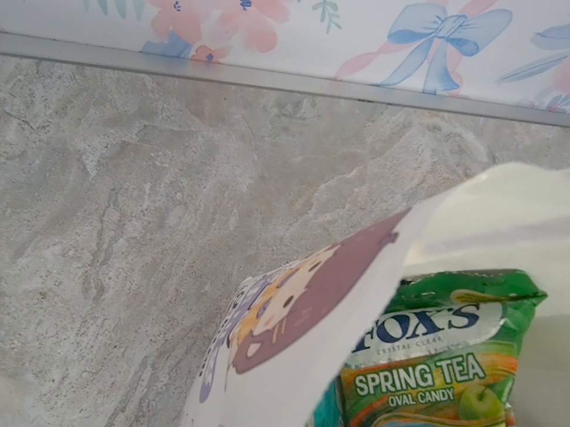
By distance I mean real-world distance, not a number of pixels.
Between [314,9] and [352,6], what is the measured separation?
0.041 metres

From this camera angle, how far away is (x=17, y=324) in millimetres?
277

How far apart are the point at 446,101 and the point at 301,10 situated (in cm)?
25.0

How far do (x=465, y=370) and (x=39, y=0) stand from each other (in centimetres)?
43.5

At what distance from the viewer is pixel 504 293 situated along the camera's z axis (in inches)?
7.66

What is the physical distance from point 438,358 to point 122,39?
1.328 feet

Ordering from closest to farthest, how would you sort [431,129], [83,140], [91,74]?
[83,140], [91,74], [431,129]

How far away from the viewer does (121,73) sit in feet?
1.298

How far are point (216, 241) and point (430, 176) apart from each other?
285 millimetres

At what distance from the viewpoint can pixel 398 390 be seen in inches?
7.44

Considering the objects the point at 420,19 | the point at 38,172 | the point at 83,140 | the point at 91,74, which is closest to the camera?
the point at 38,172

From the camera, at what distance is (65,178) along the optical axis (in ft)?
1.098

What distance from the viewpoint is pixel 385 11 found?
18.17 inches

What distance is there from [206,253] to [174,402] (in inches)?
4.86

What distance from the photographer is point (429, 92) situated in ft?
1.902

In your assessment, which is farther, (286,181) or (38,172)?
(286,181)

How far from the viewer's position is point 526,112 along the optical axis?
638 mm

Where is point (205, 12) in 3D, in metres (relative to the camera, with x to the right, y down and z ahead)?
(-0.083, -0.186, 0.412)

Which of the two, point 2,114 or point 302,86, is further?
point 302,86

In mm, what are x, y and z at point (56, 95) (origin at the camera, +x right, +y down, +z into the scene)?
(-214, -102, 361)

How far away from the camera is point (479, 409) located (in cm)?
18.1

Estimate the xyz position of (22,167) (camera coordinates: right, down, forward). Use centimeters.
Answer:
(-22.6, -3.6, 32.4)

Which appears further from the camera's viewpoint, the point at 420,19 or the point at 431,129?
the point at 431,129
